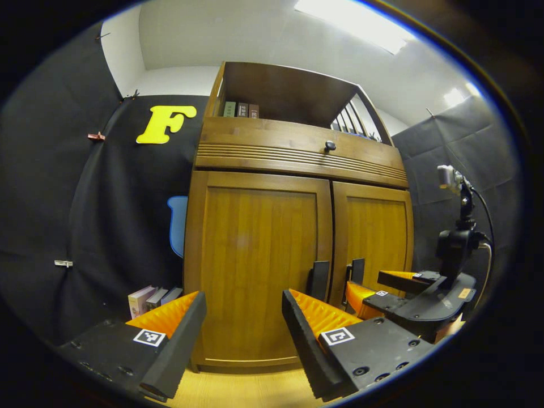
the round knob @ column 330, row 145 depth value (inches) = 14.8
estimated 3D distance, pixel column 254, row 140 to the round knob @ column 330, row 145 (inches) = 6.6
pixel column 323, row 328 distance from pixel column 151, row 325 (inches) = 4.2
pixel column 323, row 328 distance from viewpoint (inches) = 3.2
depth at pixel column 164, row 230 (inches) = 25.7
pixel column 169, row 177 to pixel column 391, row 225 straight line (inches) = 33.4
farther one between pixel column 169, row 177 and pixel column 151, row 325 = pixel column 169, row 177
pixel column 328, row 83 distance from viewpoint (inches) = 22.9
